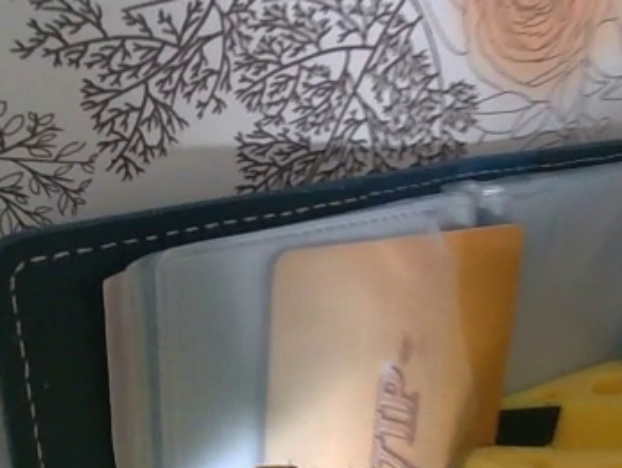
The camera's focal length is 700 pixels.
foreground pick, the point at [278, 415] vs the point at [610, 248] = the point at [278, 415]
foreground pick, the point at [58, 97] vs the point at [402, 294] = the point at [58, 97]
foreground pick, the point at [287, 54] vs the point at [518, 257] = the point at [287, 54]
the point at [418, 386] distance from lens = 0.126 m
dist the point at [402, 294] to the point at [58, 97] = 0.063 m
